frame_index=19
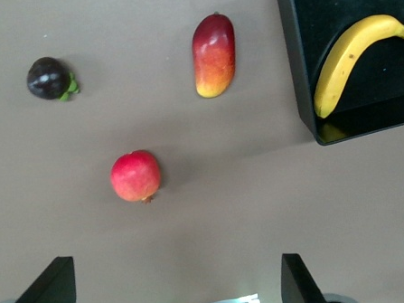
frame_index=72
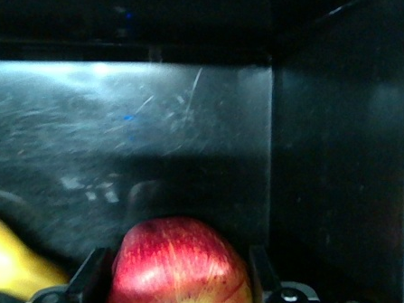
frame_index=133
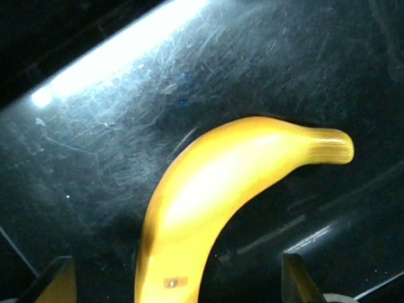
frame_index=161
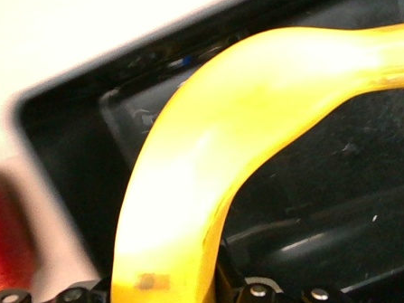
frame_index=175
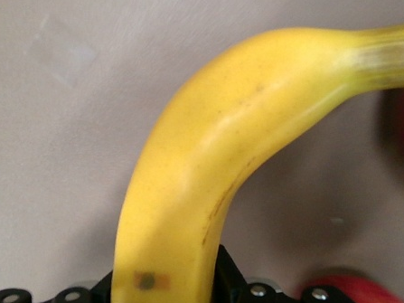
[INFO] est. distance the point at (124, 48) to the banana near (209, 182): 3.7 inches.
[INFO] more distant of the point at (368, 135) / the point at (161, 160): The point at (368, 135).
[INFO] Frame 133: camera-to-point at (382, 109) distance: 7.6 inches.
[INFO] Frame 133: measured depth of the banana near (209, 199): 6.4 inches.
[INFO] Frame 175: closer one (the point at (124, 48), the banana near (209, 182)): The banana near (209, 182).
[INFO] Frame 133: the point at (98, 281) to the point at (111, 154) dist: 3.1 inches.
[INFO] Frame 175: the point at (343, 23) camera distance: 6.4 inches.
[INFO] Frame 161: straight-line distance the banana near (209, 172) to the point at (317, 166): 6.7 inches.
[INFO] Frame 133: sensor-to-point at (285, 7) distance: 7.0 inches.
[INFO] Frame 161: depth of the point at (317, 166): 10.1 inches.
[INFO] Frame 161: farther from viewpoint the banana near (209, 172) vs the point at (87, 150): The point at (87, 150).
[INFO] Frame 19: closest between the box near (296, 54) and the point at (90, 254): The box near (296, 54).
